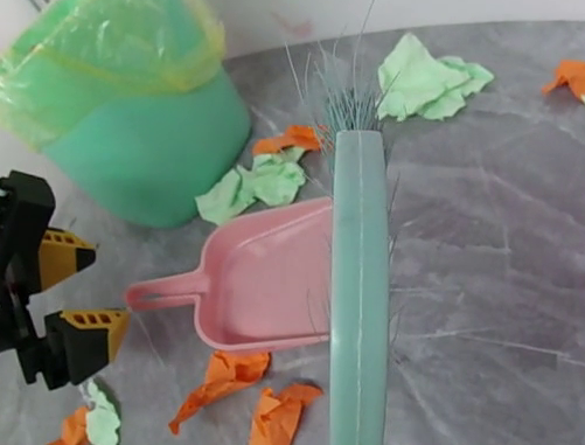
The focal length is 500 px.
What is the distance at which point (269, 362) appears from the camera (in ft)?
1.261

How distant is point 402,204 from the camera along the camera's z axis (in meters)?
0.421

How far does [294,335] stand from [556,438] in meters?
0.212

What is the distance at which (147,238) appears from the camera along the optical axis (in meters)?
0.556

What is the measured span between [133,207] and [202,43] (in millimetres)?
184

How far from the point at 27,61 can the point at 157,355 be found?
0.293 metres

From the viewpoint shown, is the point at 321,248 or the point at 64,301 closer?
the point at 321,248

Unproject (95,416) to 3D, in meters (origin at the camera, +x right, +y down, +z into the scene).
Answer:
(-0.197, 0.180, 0.423)

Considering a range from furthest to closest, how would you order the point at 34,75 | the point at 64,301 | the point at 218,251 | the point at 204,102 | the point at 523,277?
the point at 64,301 → the point at 204,102 → the point at 218,251 → the point at 34,75 → the point at 523,277

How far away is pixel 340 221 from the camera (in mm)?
83

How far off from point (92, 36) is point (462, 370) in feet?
1.282

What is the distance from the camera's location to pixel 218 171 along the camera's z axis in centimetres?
53.6

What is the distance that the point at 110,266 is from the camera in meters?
0.560

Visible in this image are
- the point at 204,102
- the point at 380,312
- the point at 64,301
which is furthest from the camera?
the point at 64,301

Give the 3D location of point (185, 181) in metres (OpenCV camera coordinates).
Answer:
(-0.112, -0.043, 0.504)

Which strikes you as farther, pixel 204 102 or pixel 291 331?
pixel 204 102

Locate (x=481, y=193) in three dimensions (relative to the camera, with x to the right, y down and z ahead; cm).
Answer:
(15.6, -2.7, 39.0)

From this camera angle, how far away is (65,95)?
1.245 feet

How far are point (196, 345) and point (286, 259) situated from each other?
11.2cm

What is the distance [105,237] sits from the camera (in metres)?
0.603

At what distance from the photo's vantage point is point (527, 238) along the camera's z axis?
34.6cm

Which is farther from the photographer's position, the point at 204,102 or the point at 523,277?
the point at 204,102

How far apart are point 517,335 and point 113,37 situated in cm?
39.8
